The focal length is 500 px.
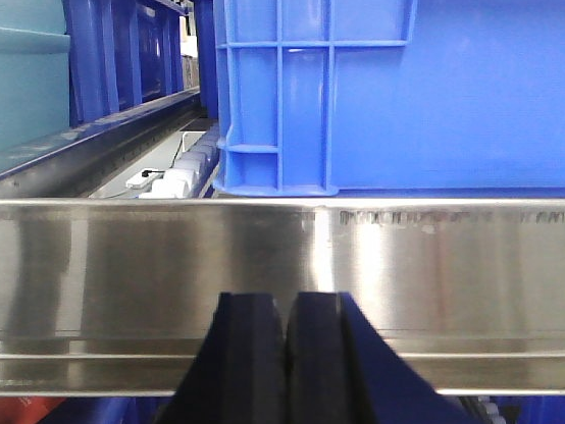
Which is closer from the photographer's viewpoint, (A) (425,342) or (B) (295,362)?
(B) (295,362)

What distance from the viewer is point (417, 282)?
0.805 ft

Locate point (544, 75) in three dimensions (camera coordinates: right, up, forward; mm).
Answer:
(144, 75, 277)

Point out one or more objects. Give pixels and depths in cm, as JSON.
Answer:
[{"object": "dark blue bin", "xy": [415, 76], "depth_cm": 27.4}]

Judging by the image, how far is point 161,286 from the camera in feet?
0.782

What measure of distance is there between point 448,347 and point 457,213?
71 mm

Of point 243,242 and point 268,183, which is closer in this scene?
point 243,242

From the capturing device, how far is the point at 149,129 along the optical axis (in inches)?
23.02

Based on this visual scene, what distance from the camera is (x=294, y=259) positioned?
0.239m

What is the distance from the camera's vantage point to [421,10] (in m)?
0.261

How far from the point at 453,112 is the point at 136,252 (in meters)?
0.186

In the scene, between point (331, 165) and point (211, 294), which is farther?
point (331, 165)

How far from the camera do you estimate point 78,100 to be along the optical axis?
525 mm

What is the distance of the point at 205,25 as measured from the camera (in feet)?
2.215

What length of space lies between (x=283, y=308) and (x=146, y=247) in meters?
0.072

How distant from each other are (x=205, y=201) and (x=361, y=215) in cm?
7.2

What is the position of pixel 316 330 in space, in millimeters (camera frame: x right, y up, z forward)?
(7, -23, 99)

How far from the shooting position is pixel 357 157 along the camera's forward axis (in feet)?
0.950
